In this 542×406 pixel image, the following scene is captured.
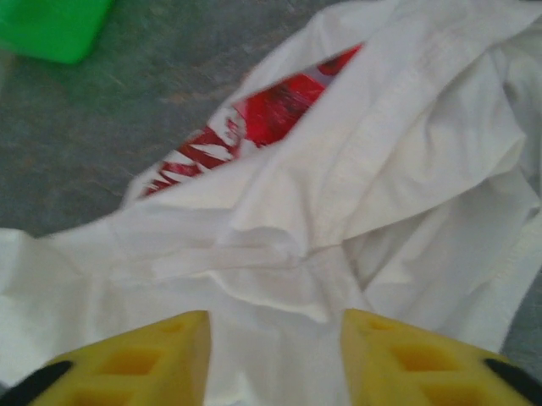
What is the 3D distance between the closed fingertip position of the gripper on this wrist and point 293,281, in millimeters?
92

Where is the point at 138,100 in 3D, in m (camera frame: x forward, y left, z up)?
(0.339, 0.140, 0.103)

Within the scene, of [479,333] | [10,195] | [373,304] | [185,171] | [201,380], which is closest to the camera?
[201,380]

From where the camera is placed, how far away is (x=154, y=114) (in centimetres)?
32.2

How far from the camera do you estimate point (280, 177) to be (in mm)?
168

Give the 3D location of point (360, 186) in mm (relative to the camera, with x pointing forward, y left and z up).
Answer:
(154, -40, 6)

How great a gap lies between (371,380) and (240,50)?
0.936 ft

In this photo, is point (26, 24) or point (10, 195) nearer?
point (26, 24)

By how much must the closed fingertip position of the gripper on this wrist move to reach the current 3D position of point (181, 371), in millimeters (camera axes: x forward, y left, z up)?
(-27, 19, 1)

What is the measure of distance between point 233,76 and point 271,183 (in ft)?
0.516

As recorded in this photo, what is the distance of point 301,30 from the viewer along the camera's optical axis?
0.875 feet

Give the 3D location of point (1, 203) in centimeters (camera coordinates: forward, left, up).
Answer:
(41.5, 34.6, -0.4)

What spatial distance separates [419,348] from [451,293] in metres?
0.126

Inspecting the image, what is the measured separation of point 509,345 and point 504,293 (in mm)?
25

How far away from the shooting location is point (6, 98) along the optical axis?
48.2 cm

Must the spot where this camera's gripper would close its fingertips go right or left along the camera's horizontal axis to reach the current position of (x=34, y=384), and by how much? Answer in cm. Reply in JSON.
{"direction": "left", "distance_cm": 4.2}

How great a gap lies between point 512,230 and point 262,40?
232 millimetres

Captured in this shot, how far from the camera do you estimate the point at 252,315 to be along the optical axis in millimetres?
185

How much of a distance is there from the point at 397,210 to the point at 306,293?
67mm

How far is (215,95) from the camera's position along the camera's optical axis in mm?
291

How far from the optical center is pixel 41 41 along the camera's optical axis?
0.359 m

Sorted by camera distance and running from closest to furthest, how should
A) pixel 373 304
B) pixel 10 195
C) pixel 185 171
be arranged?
pixel 373 304 → pixel 185 171 → pixel 10 195

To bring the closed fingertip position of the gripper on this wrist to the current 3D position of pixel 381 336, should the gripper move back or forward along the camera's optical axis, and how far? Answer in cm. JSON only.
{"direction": "back", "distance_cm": 2.1}

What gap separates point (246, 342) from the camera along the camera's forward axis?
18.2cm

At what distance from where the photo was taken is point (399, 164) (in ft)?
0.482

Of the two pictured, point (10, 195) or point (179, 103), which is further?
point (10, 195)

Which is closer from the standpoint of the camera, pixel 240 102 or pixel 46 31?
pixel 240 102
